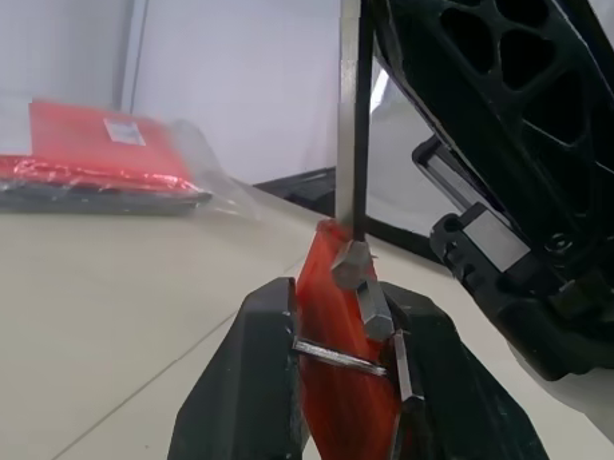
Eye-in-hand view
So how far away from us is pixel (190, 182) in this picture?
0.588 m
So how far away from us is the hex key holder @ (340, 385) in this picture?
0.078 m
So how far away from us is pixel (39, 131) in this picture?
0.537 m
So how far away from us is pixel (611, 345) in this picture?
0.106 m
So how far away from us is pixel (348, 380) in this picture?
0.077 m
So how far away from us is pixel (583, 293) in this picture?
0.094 m
